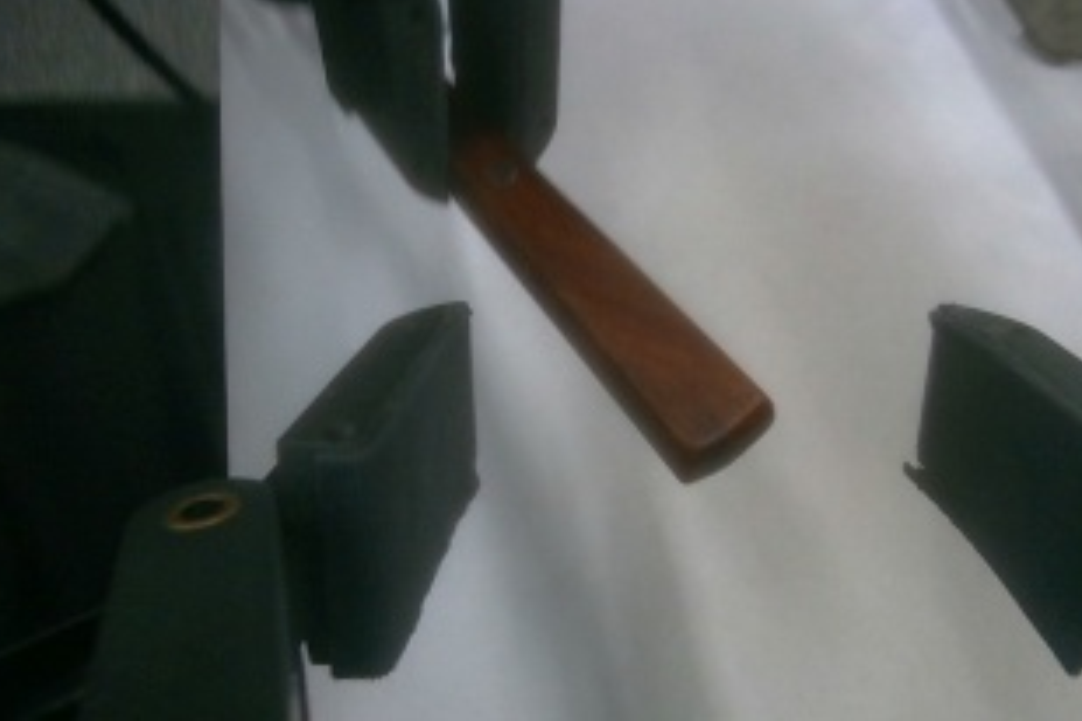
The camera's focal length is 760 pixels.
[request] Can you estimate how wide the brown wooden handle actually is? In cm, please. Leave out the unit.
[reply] 1.4
